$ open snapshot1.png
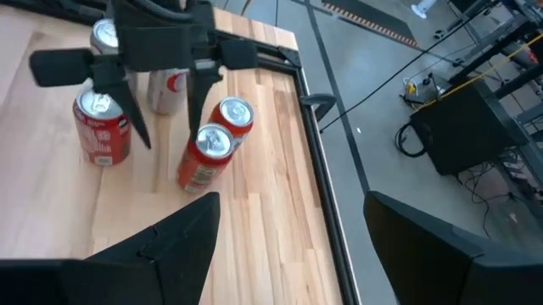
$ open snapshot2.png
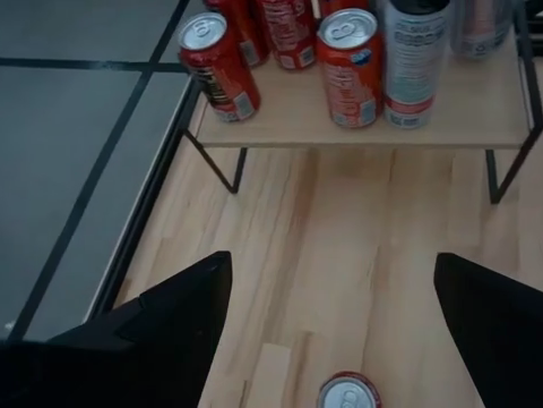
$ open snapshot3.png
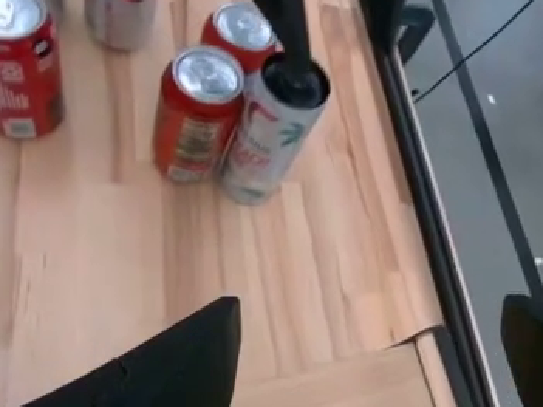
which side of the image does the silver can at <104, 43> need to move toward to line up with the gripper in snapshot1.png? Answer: right
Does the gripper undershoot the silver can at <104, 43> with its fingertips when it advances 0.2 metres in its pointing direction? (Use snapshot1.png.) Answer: yes
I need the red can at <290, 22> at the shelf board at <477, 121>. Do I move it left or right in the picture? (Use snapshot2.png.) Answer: right
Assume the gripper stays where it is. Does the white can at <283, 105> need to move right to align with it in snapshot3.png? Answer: yes
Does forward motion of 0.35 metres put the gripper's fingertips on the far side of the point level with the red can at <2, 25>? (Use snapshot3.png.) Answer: yes
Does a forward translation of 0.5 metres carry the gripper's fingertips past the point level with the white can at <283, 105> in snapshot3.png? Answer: yes
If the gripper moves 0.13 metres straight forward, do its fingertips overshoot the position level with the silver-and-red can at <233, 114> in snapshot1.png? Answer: no
